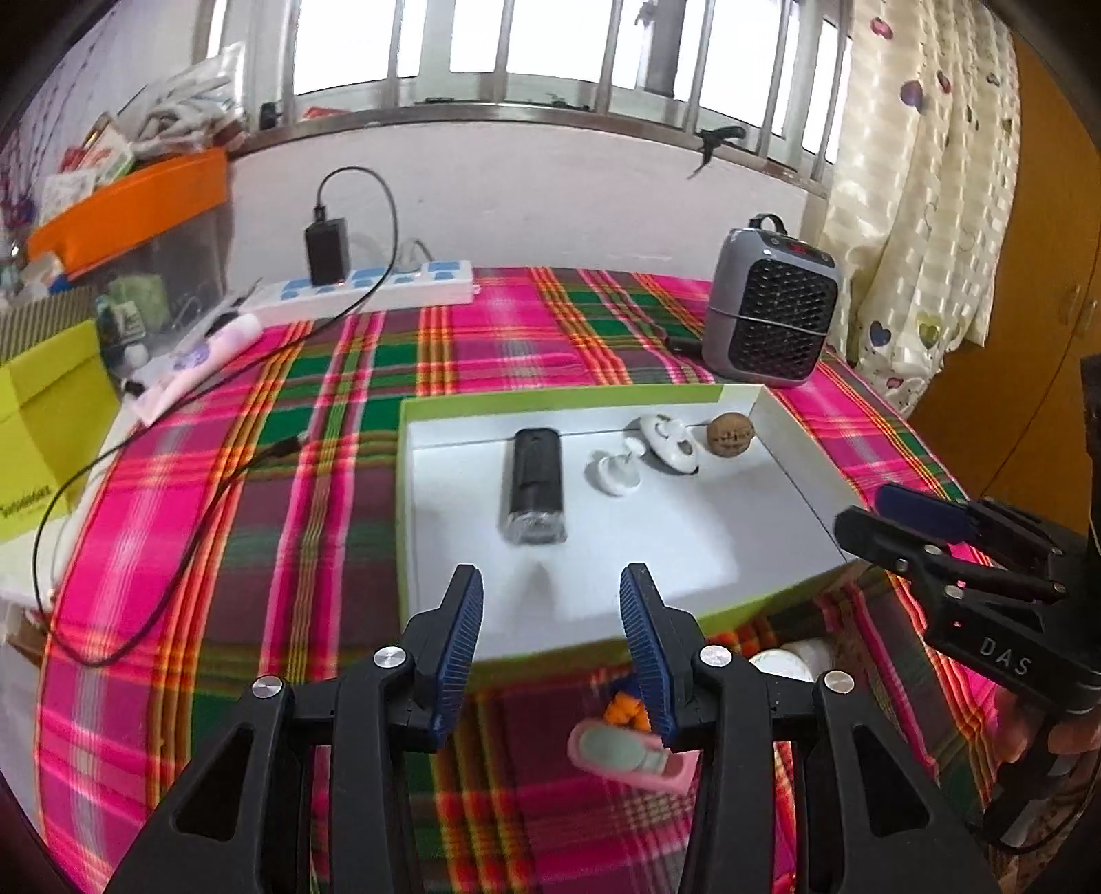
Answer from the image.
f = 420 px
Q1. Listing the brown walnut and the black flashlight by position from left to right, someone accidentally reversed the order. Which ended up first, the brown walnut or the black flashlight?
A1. the brown walnut

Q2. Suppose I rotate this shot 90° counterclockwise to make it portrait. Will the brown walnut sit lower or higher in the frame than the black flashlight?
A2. higher

